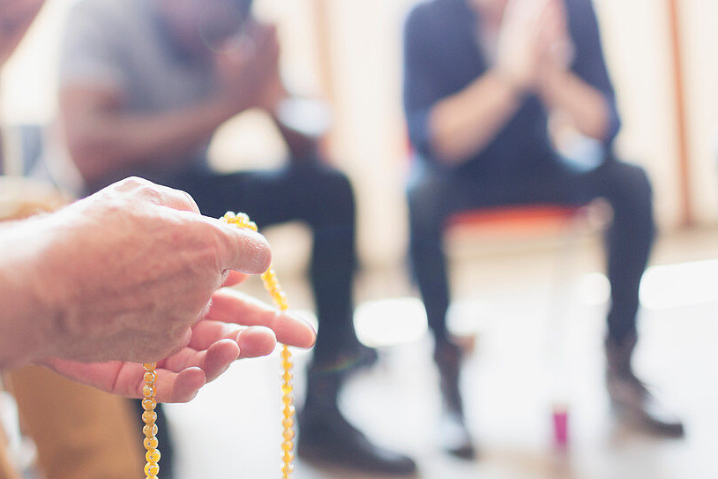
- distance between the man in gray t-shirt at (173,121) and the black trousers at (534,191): 0.88 meters.
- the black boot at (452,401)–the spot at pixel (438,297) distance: 0.23 meters.
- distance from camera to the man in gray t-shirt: 2.00 meters.
